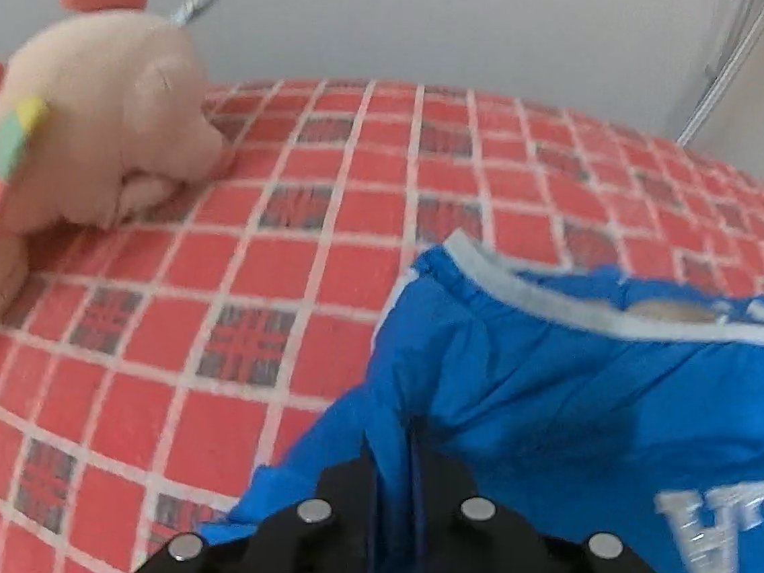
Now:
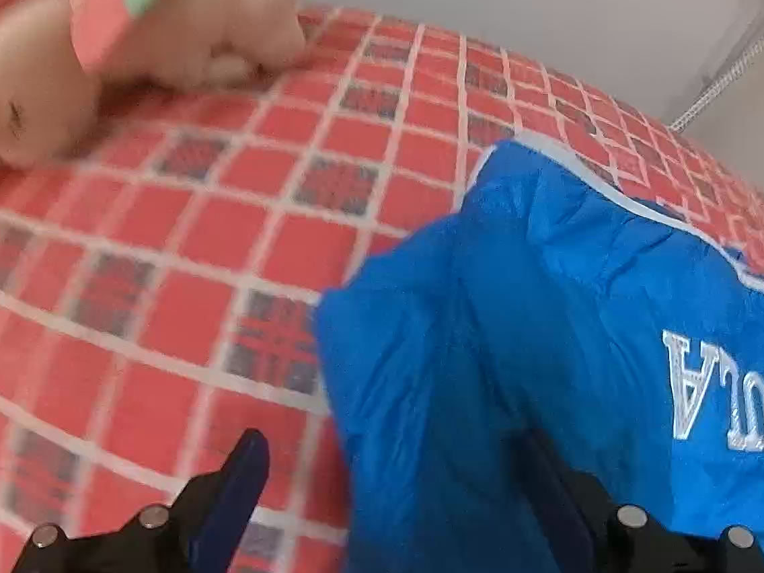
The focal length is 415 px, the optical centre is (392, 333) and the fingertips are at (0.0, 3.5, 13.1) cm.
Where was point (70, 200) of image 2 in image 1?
[6, 373]
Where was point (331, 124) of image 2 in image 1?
[247, 252]
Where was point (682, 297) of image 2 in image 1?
[706, 430]
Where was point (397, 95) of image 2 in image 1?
[330, 191]
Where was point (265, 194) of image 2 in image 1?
[168, 368]
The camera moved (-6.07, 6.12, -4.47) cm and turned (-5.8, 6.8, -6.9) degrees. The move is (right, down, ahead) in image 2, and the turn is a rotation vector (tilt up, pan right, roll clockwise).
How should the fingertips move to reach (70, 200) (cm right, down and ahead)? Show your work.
Match in image 1: (6, 373)
Lens distortion: too large to triangulate
Depth by eye ≈ 18.7 cm
Right of the camera ≈ -19.8 cm
Down from the camera ≈ -8.1 cm
Offset = (right, down, depth) - fingertips = (-19.8, -8.1, 18.7) - (0.0, 3.5, 13.1) = (-19.8, -11.6, 5.6) cm
If I closed now, would that point be between the fingertips? no
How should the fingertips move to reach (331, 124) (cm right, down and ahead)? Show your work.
Match in image 1: (247, 252)
Lens distortion: noticeable, but triangulation still works here
Corrected for the turn = (247, 252) rotated by (5.8, -6.8, 6.9) degrees = (199, 181)
Parallax in x = 199 - 331 = -132 px
Pixels from centre = 199 - 392 = -193 px
Depth = (focal length × move right - pixels from centre × move ahead) / parallax = (415 × (-6.07) - (-193) × (-4.47)) / (-132) = (-2519.05 - 862.71) / (-132) = -3381.76 / (-132) = 25.6 cm
Right of the camera ≈ -4.2 cm
Down from the camera ≈ -14.3 cm
Offset = (right, down, depth) - fingertips = (-4.2, -14.3, 25.6) - (0.0, 3.5, 13.1) = (-4.2, -17.8, 12.5) cm
If I closed now, would that point be between the fingertips? no
